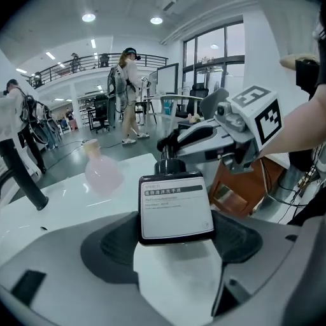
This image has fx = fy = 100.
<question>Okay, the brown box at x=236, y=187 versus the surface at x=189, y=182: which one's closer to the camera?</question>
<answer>the surface at x=189, y=182</answer>
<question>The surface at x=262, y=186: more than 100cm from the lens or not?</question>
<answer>no</answer>
